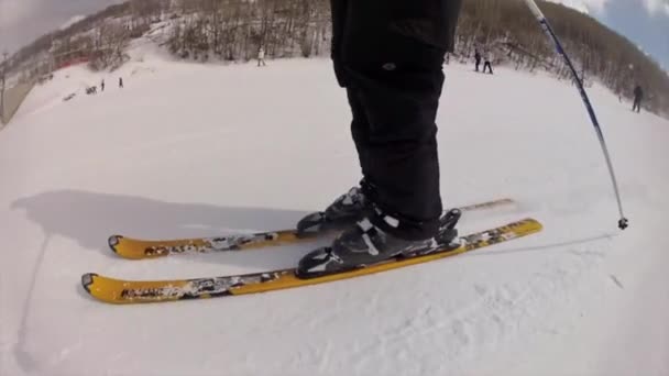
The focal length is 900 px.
farther from viewpoint point [77, 156] vs point [639, 256]: Point [77, 156].
depth reading for point [225, 267]: 9 feet.
distance from camera to the yellow ski located at [283, 275]: 9 feet.
point [315, 299] distance from viewpoint: 9 feet.
